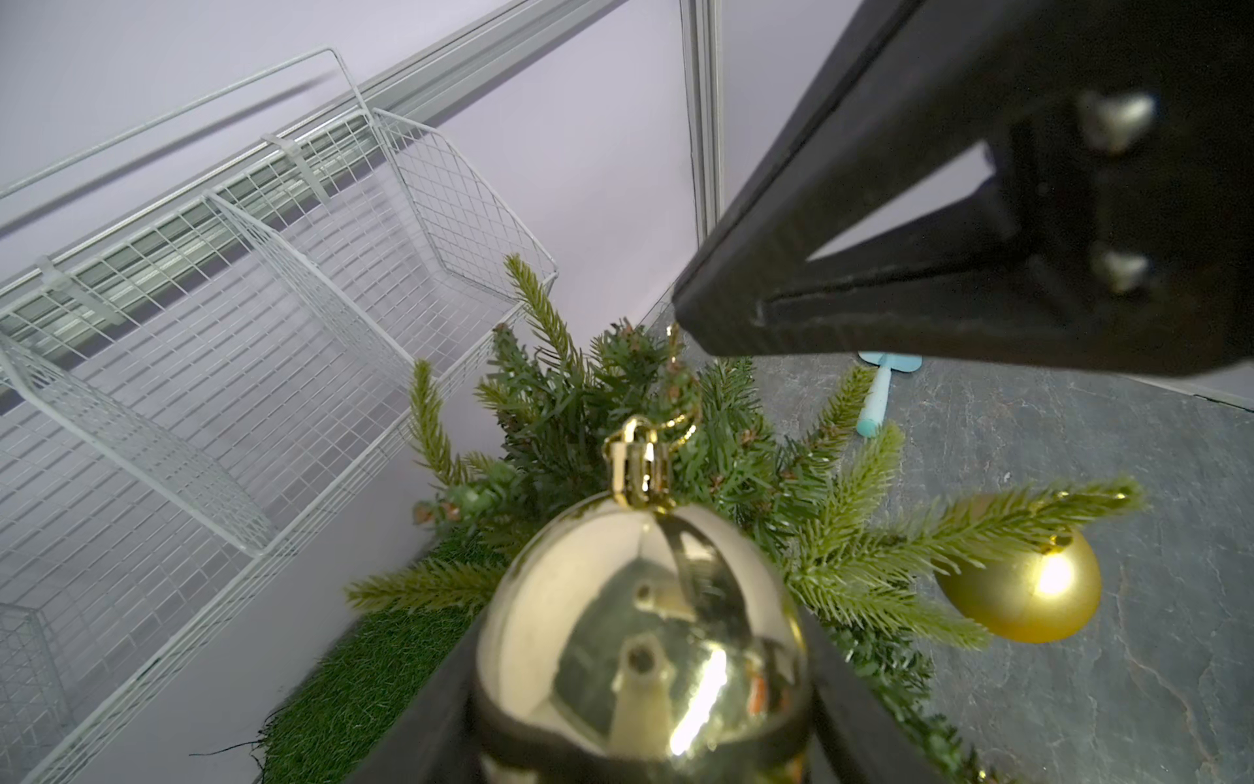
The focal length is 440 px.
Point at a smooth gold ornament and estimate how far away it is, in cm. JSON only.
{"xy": [642, 665], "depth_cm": 6.1}
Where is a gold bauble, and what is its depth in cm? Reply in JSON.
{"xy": [1034, 594], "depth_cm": 17.7}
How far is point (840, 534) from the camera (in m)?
0.186
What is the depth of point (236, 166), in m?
0.280
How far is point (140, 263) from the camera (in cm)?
25.8
